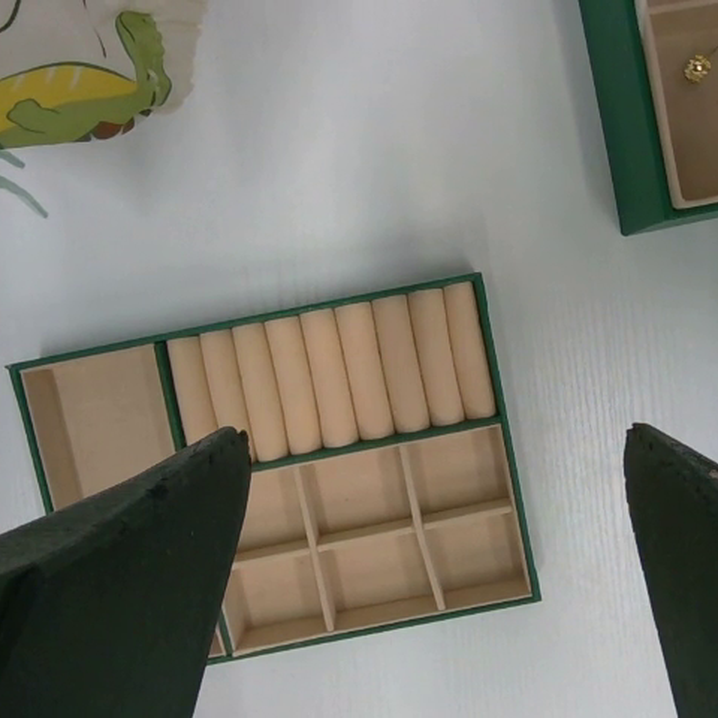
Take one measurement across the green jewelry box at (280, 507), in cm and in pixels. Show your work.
True span ≈ 15.3 cm
Edges: (245, 320), (306, 643)
Span in pixels = √((306 - 245)² + (643 - 320)²) = 329 px
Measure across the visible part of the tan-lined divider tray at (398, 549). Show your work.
True span ≈ 8.1 cm
Edges: (349, 455), (383, 623)
Span in pixels = √((383 - 349)² + (623 - 455)²) = 171 px
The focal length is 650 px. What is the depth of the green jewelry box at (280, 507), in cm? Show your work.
Distance from the camera = focal length · true span / span in pixels = 650 · 15.3 / 329 = 30.2 cm
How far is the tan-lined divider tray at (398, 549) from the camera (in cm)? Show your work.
Distance from the camera = focal length · true span / span in pixels = 650 · 8.1 / 171 = 30.8 cm
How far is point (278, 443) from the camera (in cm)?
29.3
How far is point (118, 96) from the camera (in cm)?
17.1
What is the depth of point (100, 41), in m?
0.16
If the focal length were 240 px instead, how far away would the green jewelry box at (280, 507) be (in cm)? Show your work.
Distance from the camera = focal length · true span / span in pixels = 240 · 15.3 / 329 = 11.2 cm
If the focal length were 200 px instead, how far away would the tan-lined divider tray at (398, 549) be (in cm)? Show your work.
Distance from the camera = focal length · true span / span in pixels = 200 · 8.1 / 171 = 9.5 cm
